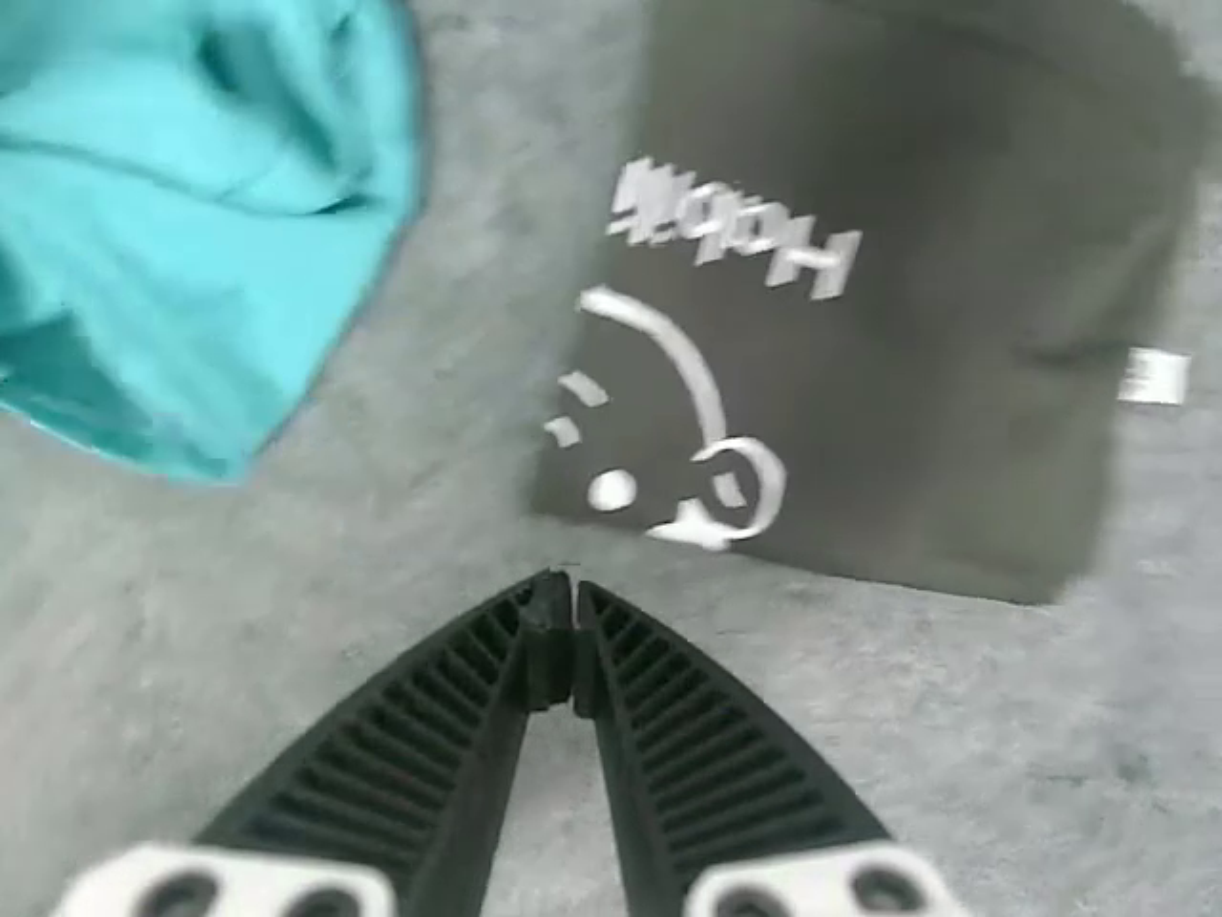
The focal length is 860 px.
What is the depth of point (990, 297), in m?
0.234
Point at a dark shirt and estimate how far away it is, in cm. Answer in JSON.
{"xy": [900, 325], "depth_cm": 23.7}
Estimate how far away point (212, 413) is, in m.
0.243
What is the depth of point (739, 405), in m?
0.242
